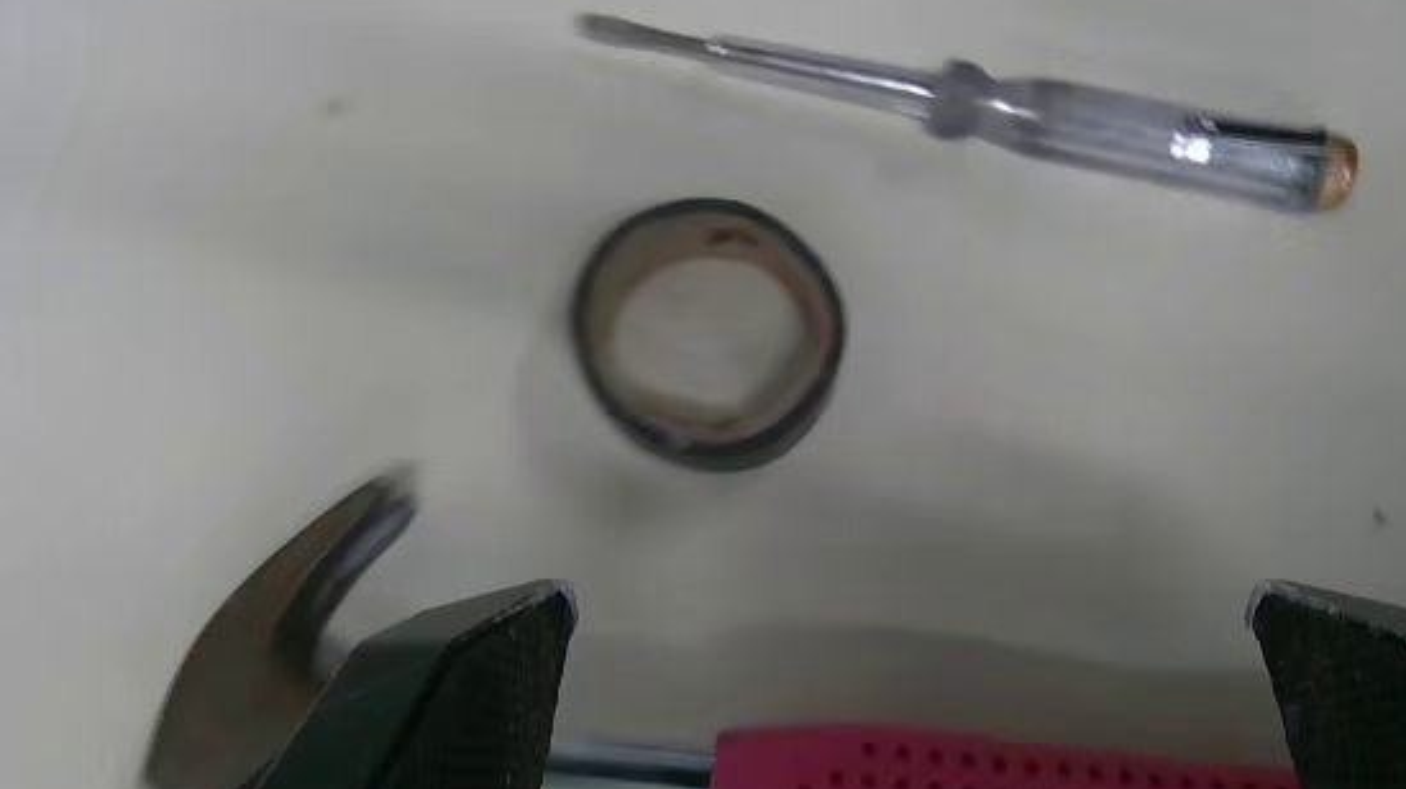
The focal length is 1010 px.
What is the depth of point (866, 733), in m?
0.14
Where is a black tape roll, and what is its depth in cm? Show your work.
Pixel: (703, 229)
Edge pixels: (582, 270), (827, 392)
Apparent span = sqrt((827 - 582)^2 + (392 - 270)^2) = 274 px
Real span: about 4.2 cm
Depth = focal length * real span / apparent span = 1010 * 4.2 / 274 = 15.5 cm
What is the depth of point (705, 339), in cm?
15.7
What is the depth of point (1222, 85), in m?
0.17
